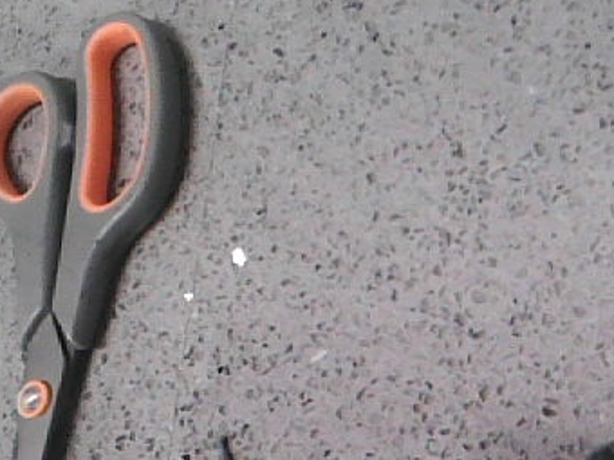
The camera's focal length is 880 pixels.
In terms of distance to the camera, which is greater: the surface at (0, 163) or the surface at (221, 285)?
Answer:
the surface at (0, 163)
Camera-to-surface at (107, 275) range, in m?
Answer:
0.262 m
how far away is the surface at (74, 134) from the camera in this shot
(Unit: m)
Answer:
0.284 m
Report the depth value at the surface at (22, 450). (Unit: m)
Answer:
0.251 m
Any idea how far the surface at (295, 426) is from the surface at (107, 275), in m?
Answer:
0.077 m
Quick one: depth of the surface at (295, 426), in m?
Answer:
0.220 m
